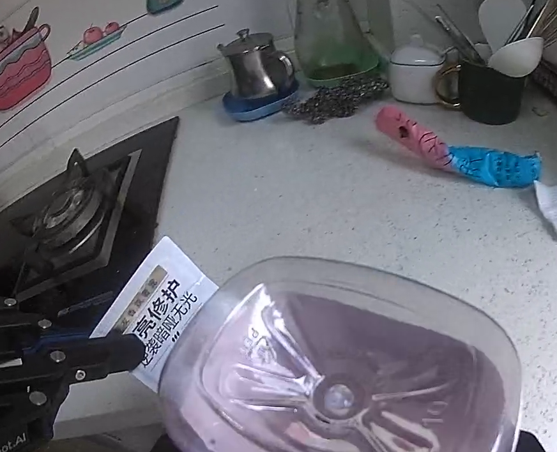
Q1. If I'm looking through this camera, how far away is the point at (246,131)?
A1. 21.9 inches

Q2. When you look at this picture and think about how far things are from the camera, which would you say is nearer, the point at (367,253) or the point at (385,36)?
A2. The point at (367,253)

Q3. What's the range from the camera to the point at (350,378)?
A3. 3.8 inches

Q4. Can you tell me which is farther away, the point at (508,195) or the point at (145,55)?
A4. The point at (145,55)

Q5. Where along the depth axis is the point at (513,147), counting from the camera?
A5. 15.3 inches

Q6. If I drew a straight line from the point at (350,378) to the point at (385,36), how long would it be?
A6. 23.0 inches

